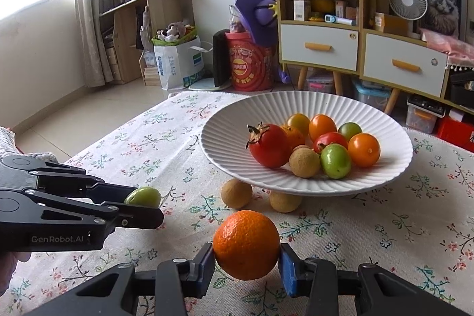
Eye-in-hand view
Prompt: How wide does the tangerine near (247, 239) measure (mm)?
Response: About 35 mm across.

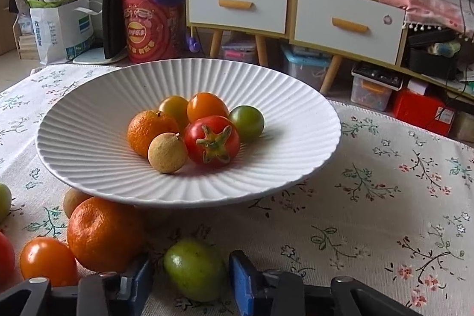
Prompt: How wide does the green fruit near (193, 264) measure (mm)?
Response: About 32 mm across.

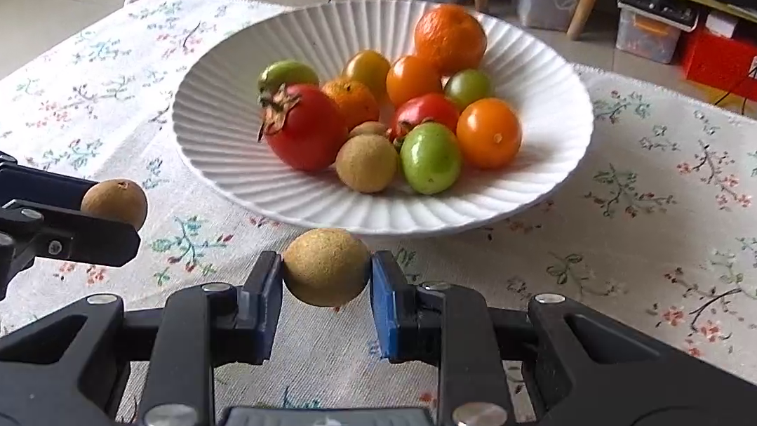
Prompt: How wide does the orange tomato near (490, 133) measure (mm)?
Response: About 28 mm across.

